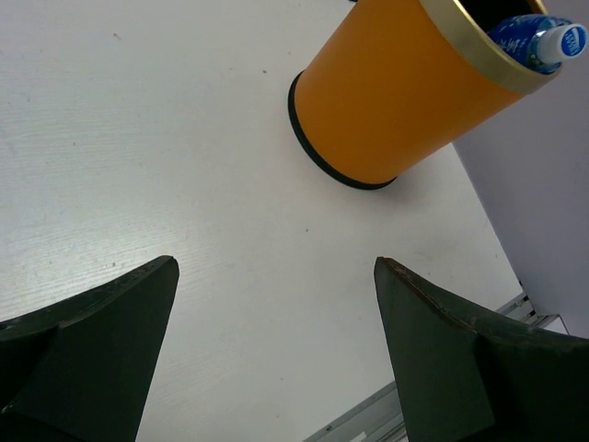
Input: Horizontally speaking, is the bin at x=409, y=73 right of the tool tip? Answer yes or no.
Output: yes
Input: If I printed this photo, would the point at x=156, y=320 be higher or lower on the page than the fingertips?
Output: The point at x=156, y=320 is lower in the photo.
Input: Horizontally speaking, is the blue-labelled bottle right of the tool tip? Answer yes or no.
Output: yes
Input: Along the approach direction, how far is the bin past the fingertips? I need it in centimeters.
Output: It's 28.8 cm.
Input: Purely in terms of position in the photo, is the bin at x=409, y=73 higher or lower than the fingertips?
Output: The bin at x=409, y=73 is higher in the photo.
